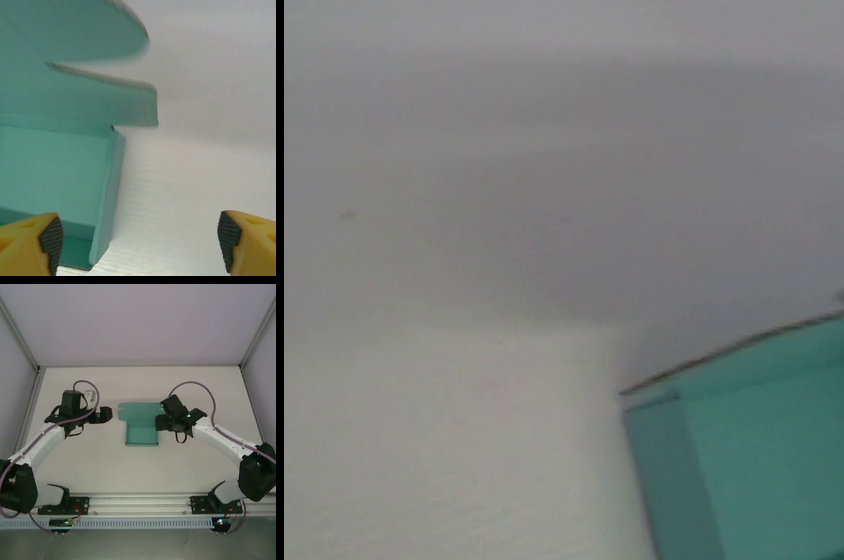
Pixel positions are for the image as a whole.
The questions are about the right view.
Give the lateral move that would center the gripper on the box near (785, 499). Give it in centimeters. 10.1 right
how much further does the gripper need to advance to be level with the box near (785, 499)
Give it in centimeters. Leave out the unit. 15.0
